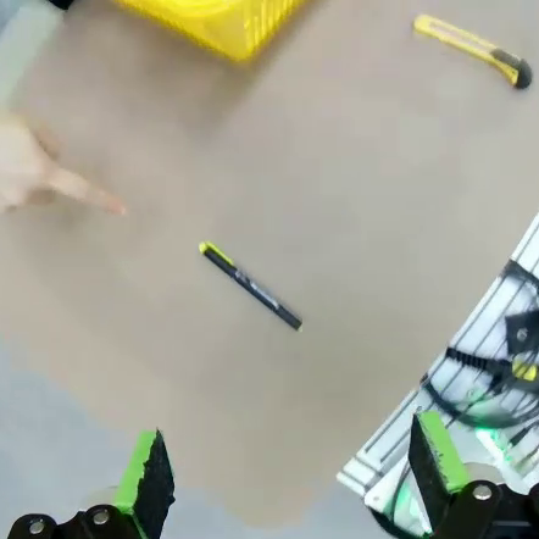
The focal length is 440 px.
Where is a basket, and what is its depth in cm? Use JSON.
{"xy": [234, 27], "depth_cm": 31.9}
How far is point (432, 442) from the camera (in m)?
0.12
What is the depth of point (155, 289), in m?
0.46
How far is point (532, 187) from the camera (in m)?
0.40
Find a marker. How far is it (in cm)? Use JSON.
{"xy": [207, 249], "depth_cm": 44.0}
